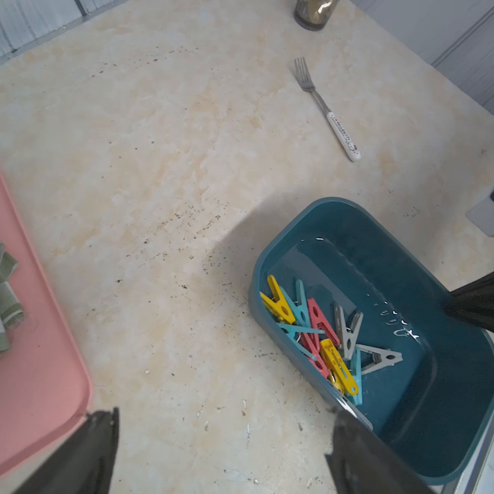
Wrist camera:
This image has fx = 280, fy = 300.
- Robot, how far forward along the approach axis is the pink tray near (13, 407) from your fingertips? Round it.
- 10 cm from the fingertips.
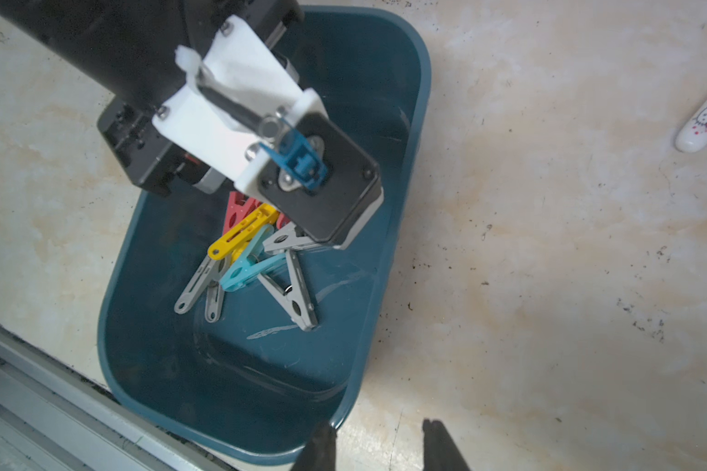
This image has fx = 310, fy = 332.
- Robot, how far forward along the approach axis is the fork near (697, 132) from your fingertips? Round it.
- 13 cm from the fingertips.
